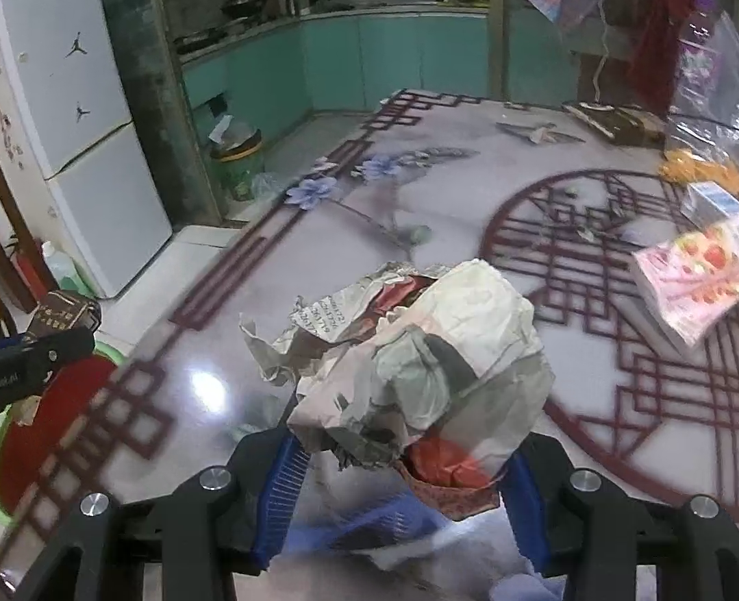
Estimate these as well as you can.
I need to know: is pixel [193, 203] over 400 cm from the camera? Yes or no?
no

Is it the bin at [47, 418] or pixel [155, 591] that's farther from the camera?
bin at [47, 418]

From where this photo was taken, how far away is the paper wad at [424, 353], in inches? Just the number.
3.4

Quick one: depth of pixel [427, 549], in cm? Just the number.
18.5

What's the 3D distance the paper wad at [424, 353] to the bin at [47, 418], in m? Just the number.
0.562

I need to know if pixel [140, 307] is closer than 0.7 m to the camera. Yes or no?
no

